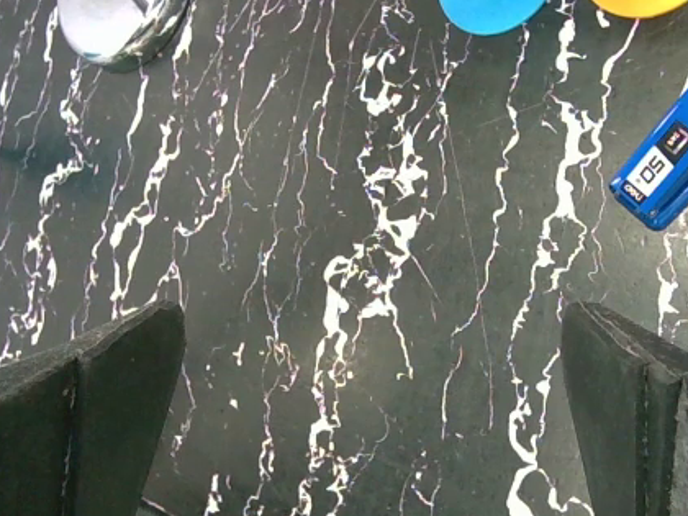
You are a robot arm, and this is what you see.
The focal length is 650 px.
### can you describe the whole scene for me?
a camera looks down at a black surface with branching white veins, like marble, with two dark gripper fingers coming in from the lower left and right. along the top there's a shiny round metallic object at the left, the edge of something blue and rounded near the middle, and the edge of something yellow-orange to the right of that. a blue box-like item with a white label saying '05' and 'deli' on it sits at the right edge.

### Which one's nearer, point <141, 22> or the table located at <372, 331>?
the table located at <372, 331>

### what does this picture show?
two dark gripper fingers over a black marble-look surface, with a shiny round object, blue and yellow-orange rounded things and a small labelled blue item around the edges.

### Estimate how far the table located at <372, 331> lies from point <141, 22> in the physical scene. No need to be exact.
~30 cm

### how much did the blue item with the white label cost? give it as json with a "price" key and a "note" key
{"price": null, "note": "can't tell from the photo, no price is visible on it"}

